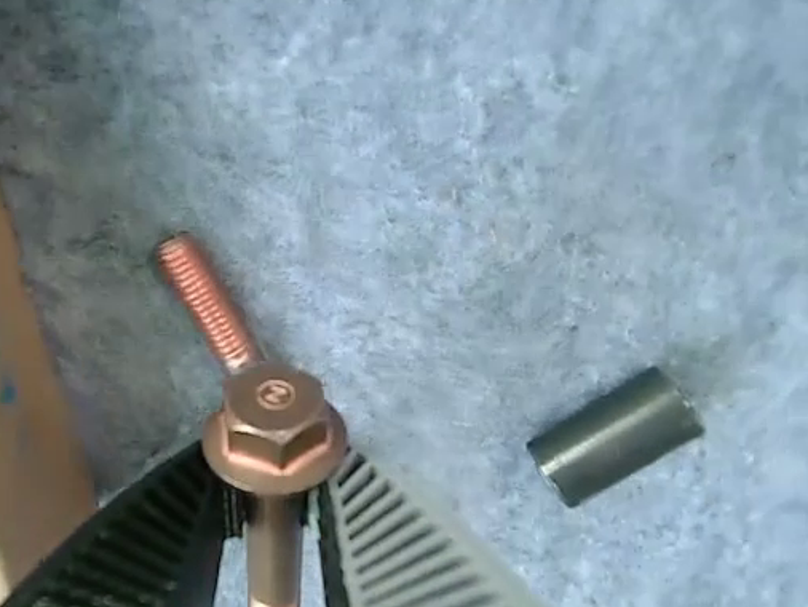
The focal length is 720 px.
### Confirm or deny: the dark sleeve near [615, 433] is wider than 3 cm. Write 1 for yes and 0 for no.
0

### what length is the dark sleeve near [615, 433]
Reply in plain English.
The object referred to as the dark sleeve near [615, 433] is roughly 3.4 cm long.

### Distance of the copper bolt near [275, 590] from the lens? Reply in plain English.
The depth of the copper bolt near [275, 590] is 13.0 cm.

